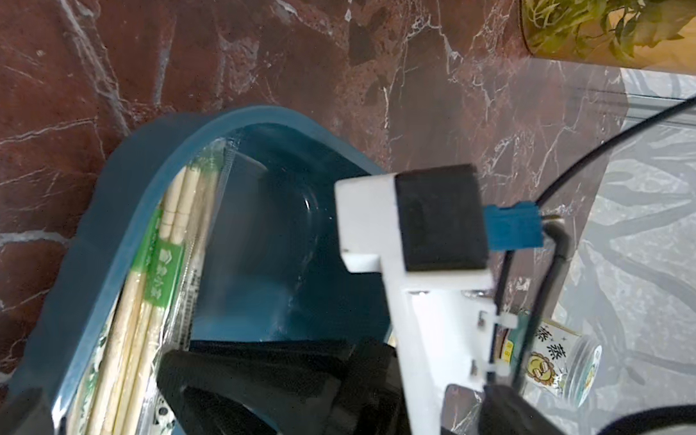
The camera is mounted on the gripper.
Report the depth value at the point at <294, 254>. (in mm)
265 mm
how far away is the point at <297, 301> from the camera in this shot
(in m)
0.274 m
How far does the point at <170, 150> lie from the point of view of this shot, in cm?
12.7 cm
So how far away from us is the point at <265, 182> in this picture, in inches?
9.1 in
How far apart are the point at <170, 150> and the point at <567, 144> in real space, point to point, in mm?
579 mm
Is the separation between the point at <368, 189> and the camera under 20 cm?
Yes
